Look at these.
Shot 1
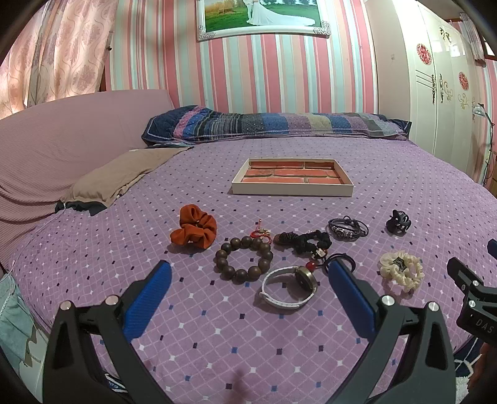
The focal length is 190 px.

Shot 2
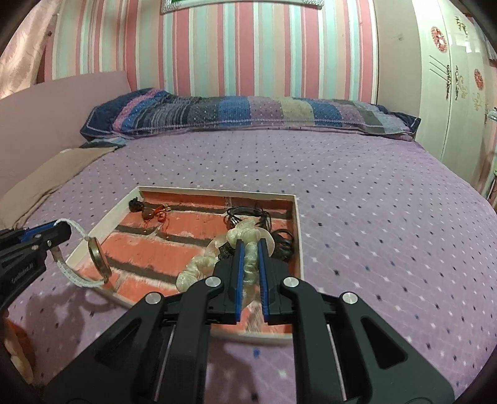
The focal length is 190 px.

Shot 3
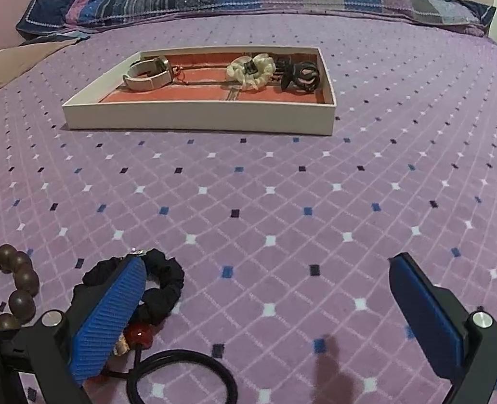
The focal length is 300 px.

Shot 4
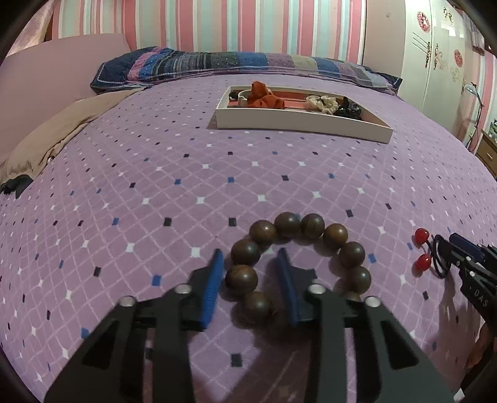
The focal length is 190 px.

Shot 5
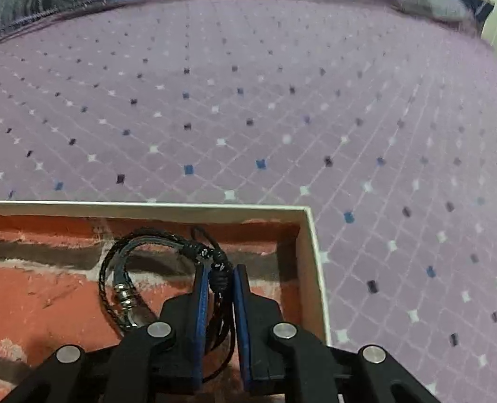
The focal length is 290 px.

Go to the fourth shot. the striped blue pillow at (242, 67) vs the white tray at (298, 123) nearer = white tray
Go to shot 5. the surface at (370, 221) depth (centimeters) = 19
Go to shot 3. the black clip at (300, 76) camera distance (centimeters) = 37
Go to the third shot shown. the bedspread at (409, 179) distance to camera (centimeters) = 24
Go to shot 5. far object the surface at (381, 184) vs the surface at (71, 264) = surface at (381, 184)
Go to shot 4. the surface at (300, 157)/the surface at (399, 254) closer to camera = surface at (399, 254)
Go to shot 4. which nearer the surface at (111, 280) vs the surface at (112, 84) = surface at (111, 280)
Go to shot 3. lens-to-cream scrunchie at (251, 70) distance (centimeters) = 41
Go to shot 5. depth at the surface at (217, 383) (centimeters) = 13
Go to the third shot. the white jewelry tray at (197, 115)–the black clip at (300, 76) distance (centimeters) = 16
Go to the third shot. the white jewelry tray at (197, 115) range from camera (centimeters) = 30
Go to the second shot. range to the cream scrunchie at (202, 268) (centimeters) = 12
